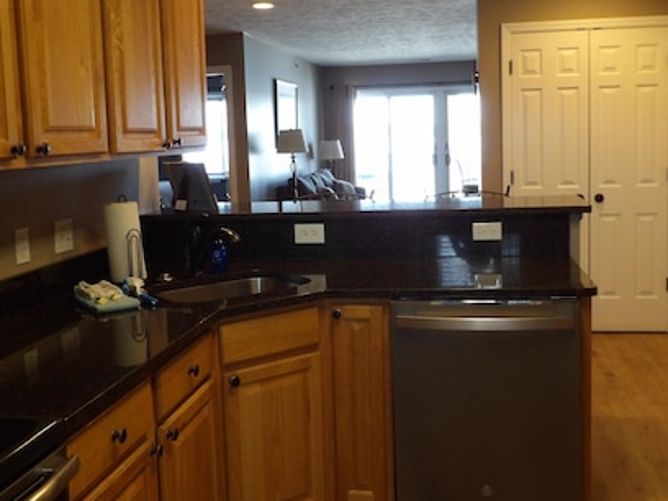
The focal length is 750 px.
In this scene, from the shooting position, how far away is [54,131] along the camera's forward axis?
2.03 m

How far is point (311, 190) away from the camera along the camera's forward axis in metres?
8.85

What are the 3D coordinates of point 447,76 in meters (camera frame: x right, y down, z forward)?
(1.64, -2.52, 10.66)

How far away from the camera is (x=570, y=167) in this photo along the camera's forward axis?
16.4 feet

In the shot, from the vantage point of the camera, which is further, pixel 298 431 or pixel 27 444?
pixel 298 431

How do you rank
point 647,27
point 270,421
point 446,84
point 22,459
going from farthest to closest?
1. point 446,84
2. point 647,27
3. point 270,421
4. point 22,459

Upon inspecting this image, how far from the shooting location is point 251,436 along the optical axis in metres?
2.47

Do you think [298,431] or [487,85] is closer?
[298,431]

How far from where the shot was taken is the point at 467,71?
1061 cm

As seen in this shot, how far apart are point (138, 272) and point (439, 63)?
341 inches

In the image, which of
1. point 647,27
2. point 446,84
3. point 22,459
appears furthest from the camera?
point 446,84

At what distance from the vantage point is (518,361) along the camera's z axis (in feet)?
7.99

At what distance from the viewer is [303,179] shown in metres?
8.97

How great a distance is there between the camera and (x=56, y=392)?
1626 millimetres

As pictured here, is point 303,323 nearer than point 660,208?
Yes

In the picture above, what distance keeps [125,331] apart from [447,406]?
42.4 inches

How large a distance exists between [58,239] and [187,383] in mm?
845

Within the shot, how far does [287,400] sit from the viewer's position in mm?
2526

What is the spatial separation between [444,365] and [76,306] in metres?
1.22

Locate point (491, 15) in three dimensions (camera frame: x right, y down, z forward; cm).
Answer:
(106, -158, 495)

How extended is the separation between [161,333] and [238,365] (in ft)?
1.24

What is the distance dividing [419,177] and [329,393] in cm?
868

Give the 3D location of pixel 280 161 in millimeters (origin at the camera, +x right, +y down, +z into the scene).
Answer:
(-643, -1084, 9048)
